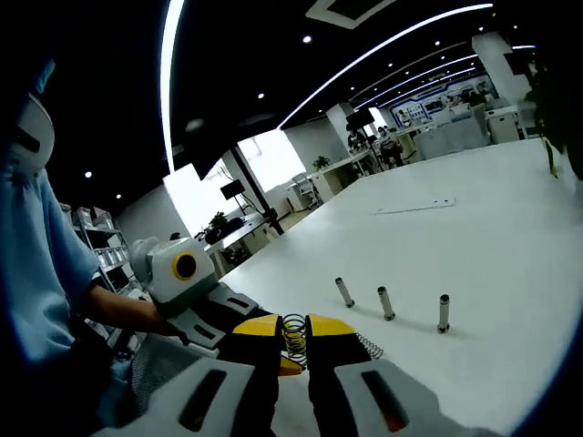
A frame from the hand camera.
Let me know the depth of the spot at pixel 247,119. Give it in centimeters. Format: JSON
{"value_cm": 406.7}
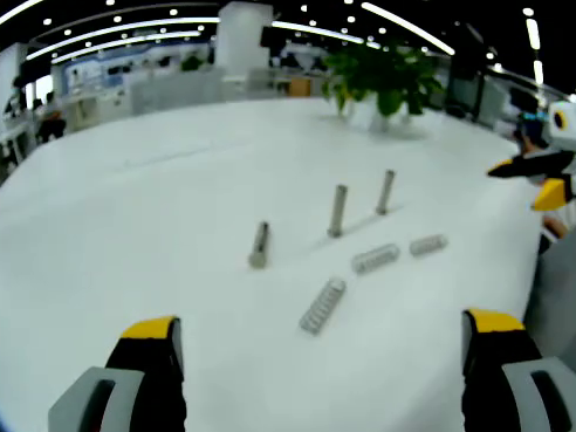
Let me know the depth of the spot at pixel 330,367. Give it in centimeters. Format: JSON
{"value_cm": 14.5}
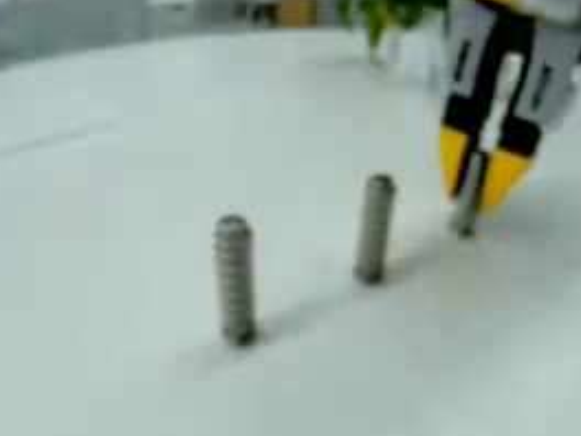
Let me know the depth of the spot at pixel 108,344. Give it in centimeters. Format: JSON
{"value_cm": 19.6}
